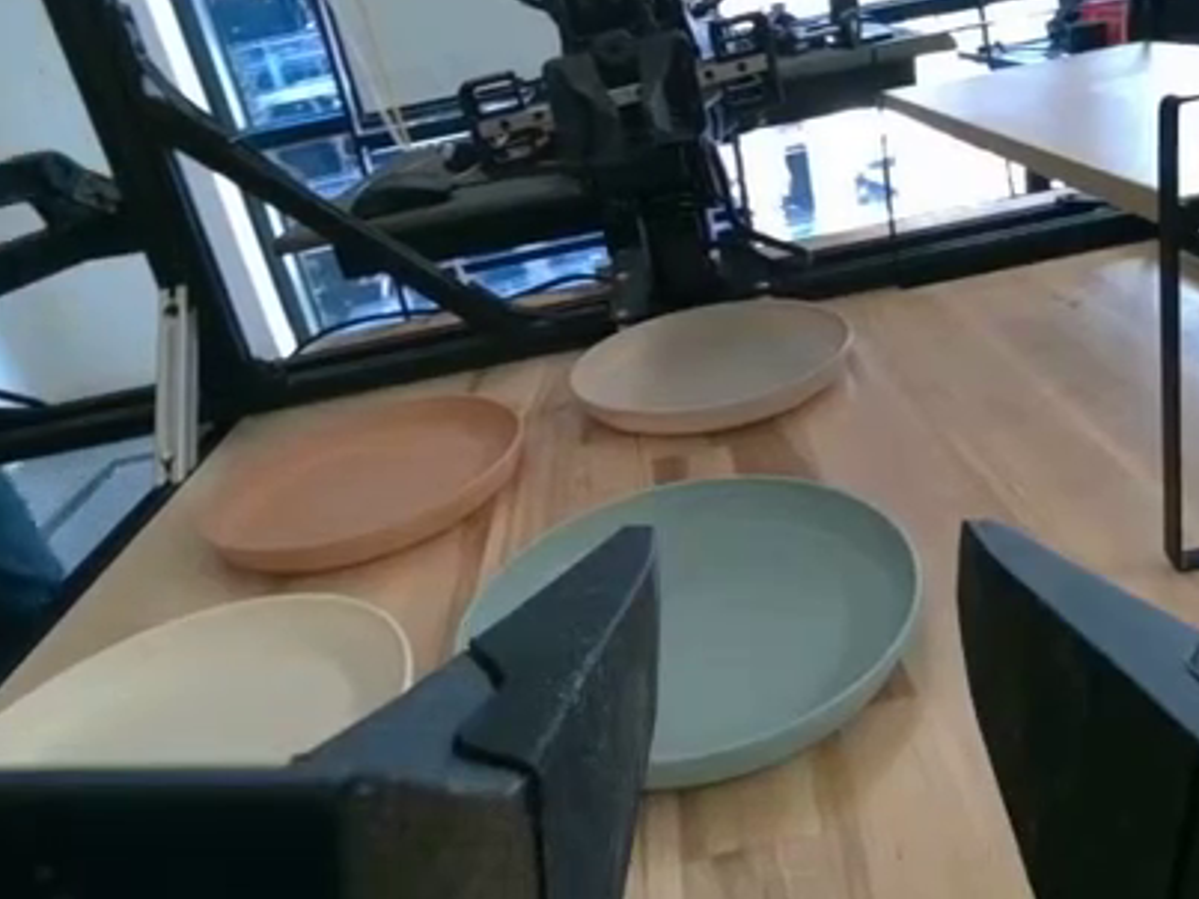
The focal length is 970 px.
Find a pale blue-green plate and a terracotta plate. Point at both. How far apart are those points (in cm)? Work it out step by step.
Pale blue-green plate: pixel (783, 561), depth ≈ 42.7 cm
Terracotta plate: pixel (361, 486), depth ≈ 58.1 cm
Offset in the image plane ≈ 24.5 cm
Depth offset = 58.1 − 42.7 = 15.4 cm
Distance = √(offset in the image plane² + depth offset²) = √(24.5² + 15.4²) = 28.9 cm
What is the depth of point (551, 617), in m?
0.079
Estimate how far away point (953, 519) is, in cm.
43.8
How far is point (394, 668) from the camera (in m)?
0.383
